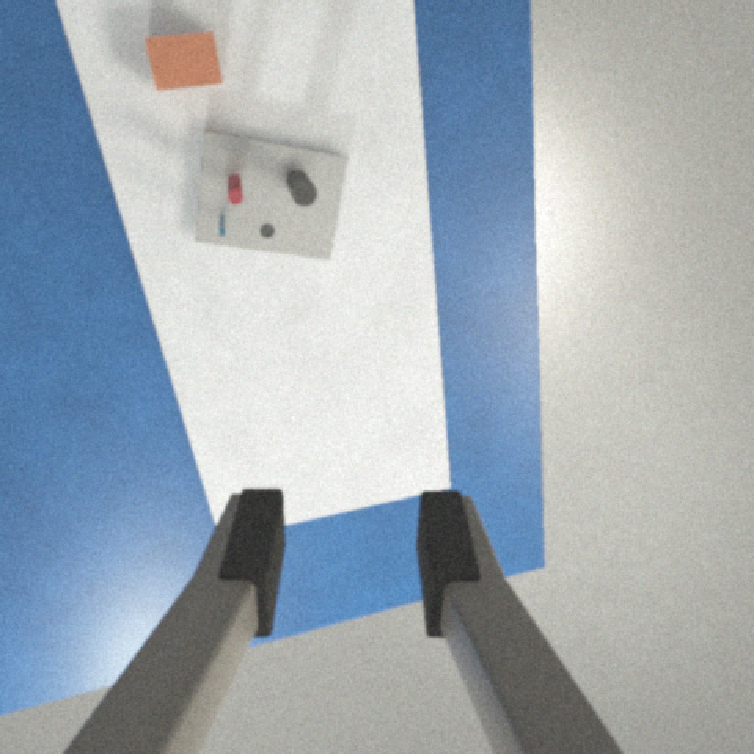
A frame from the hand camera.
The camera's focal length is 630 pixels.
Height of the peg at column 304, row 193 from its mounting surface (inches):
1.8 inches
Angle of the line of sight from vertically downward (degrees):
29°
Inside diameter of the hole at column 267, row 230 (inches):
0.4 inches
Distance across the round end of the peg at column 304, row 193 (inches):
0.7 inches
